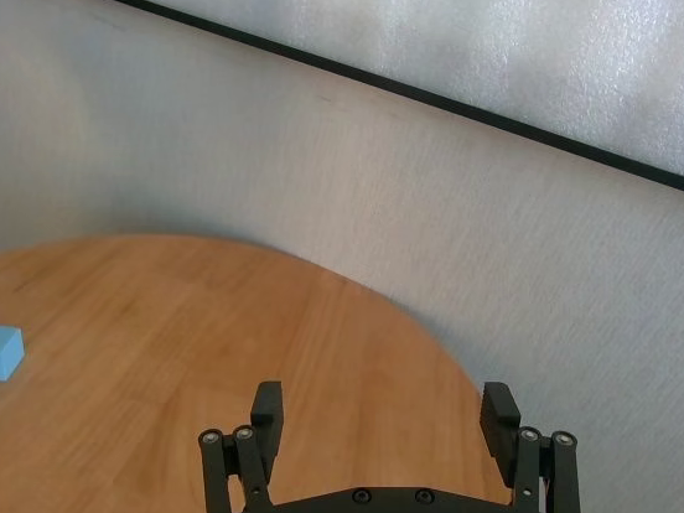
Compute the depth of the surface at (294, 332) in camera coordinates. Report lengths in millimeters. 510 millimeters
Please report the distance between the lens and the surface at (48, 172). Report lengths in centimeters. 78.7 centimeters
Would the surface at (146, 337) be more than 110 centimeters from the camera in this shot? nope
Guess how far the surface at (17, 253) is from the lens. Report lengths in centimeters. 52.6 centimeters
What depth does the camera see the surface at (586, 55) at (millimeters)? 402 millimeters
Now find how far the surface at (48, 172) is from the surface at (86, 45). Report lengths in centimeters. 23.9 centimeters
